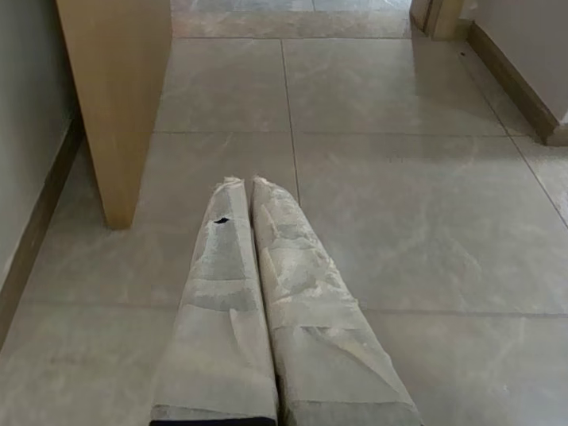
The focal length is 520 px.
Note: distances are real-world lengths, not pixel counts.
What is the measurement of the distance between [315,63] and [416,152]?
54.2 cm

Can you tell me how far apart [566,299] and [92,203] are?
1036mm

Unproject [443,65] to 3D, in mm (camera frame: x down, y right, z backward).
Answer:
(-489, 519, -1830)

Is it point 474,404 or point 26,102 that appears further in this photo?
point 26,102

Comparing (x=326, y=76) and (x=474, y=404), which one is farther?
(x=326, y=76)

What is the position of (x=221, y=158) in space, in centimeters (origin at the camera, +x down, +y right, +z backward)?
(-14.4, -17.0, -136.8)

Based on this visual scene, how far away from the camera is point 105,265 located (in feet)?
3.472

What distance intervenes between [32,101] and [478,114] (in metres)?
1.236

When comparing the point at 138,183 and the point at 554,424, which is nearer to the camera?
the point at 554,424

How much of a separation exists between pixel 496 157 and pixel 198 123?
0.804 metres

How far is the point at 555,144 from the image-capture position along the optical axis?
1513mm

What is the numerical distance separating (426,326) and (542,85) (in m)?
0.891

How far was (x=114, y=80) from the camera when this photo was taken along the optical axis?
96.6 centimetres

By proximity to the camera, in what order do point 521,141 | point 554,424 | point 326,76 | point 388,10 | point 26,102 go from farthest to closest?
point 388,10, point 326,76, point 521,141, point 26,102, point 554,424

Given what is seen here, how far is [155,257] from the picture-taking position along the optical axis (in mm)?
1091

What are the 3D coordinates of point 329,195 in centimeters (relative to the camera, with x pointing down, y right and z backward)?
(-4.1, 10.4, -129.0)

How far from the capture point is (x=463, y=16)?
6.361 ft

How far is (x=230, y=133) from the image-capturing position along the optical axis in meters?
1.459

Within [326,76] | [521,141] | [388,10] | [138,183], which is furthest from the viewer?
[388,10]

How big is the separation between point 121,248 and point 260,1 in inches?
57.69

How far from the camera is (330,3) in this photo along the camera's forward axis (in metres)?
2.190

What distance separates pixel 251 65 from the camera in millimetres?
1763

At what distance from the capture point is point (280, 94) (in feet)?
5.352
